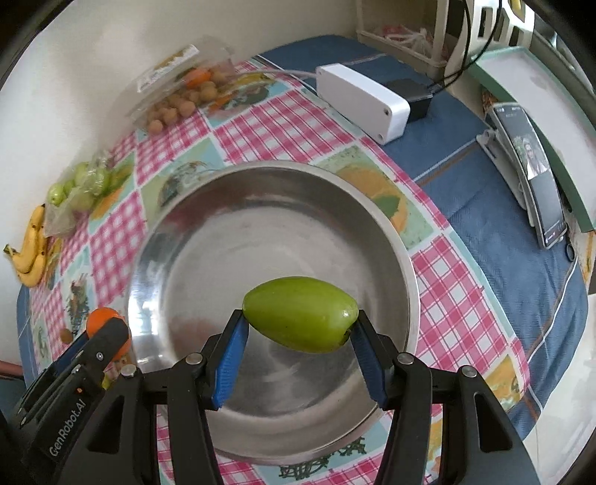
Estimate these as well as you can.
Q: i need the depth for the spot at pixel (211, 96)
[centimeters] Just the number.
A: 25.9
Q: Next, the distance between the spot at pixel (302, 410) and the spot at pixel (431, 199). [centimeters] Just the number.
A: 20.5
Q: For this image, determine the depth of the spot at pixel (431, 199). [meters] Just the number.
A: 0.174
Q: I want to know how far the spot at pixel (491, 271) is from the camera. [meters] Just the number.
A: 0.147
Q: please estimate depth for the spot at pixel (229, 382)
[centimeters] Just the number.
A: 7.5
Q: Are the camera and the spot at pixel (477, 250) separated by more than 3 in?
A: Yes.
